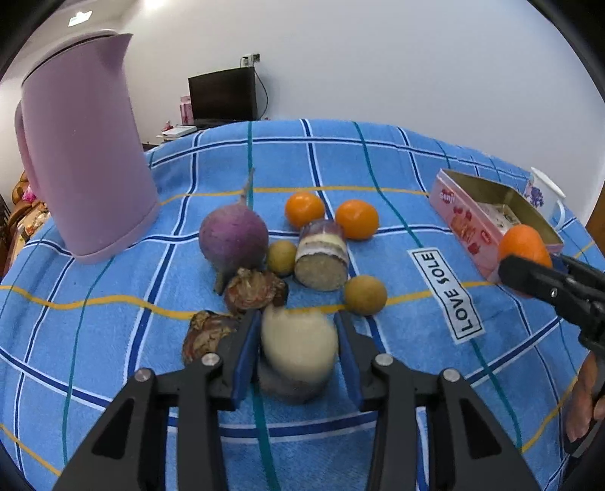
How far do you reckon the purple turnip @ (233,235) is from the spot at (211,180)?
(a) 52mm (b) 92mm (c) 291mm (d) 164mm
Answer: (d)
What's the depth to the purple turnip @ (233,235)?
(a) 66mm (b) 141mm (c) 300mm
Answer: (b)
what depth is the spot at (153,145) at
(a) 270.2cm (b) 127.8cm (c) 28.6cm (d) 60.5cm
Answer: (a)
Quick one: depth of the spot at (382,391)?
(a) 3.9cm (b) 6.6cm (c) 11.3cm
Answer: (b)
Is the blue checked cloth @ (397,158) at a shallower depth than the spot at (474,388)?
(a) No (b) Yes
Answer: (a)
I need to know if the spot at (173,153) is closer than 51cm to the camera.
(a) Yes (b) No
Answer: (a)
